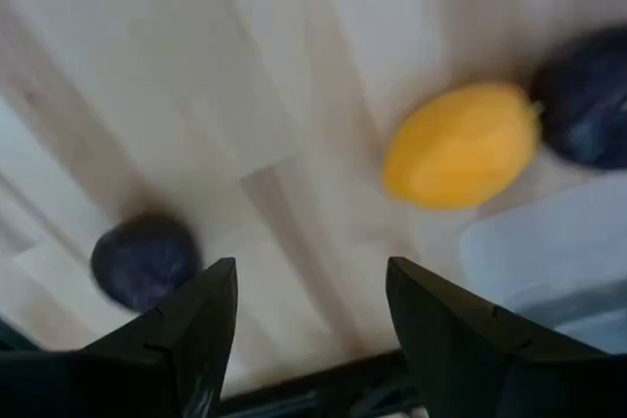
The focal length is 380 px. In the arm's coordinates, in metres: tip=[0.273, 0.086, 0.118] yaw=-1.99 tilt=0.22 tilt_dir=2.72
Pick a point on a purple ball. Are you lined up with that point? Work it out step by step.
Purple ball: pixel (144, 261)
Where the gripper would land: (296, 125)
Offset right in the image ≈ -0.083 m
Offset up in the image ≈ -0.062 m
Image right, in the arm's axes = (cos(yaw), sin(yaw)) = (cos(-1.99), sin(-1.99)) = (-0.407, -0.913)
Image up, in the arm's axes = (-sin(yaw), cos(yaw)) = (0.913, -0.407)
Move = offset right × image right + offset up × image up = -0.083 × (-0.407, -0.913) + (-0.062) × (0.913, -0.407) = (-0.023, 0.101) m
Goal = tip + move = (0.273, 0.086) + (-0.023, 0.101) = (0.250, 0.187) m
Length of the move = √((-0.023)² + 0.101²) = 0.104 m
Lined up (within 0.02 m)? 0.104 ≥ 0.02, so no
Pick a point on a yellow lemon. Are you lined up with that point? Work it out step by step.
Yellow lemon: pixel (462, 142)
Where the gripper would land: (296, 125)
Offset right in the image ≈ 0.075 m
Offset up in the image ≈ 0.008 m, ignoring height (the point only appears below the landing spot because of the viewpoint)
Image right, in the arm's axes = (cos(yaw), sin(yaw)) = (cos(-1.99), sin(-1.99)) = (-0.407, -0.913)
Image up, in the arm's axes = (-sin(yaw), cos(yaw)) = (0.913, -0.407)
Move = offset right × image right + offset up × image up = 0.075 × (-0.407, -0.913) + 0.008 × (0.913, -0.407) = (-0.023, -0.072) m
Goal = tip + move = (0.273, 0.086) + (-0.023, -0.072) = (0.250, 0.014) m
Length of the move = √((-0.023)² + (-0.072)²) = 0.076 m
Lined up (within 0.02 m)? 0.076 ≥ 0.02, so no
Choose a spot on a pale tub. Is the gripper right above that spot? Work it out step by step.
Pale tub: pixel (563, 251)
Where the gripper would land: (296, 125)
Offset right in the image ≈ 0.196 m
Offset up in the image ≈ -0.093 m
Image right, in the arm's axes = (cos(yaw), sin(yaw)) = (cos(-1.99), sin(-1.99)) = (-0.407, -0.913)
Image up, in the arm's axes = (-sin(yaw), cos(yaw)) = (0.913, -0.407)
Move = offset right × image right + offset up × image up = 0.196 × (-0.407, -0.913) + (-0.093) × (0.913, -0.407) = (-0.165, -0.141) m
Goal = tip + move = (0.273, 0.086) + (-0.165, -0.141) = (0.108, -0.055) m
Length of the move = √((-0.165)² + (-0.141)²) = 0.217 m
Lined up (within 0.02 m)? 0.217 ≥ 0.02, so no
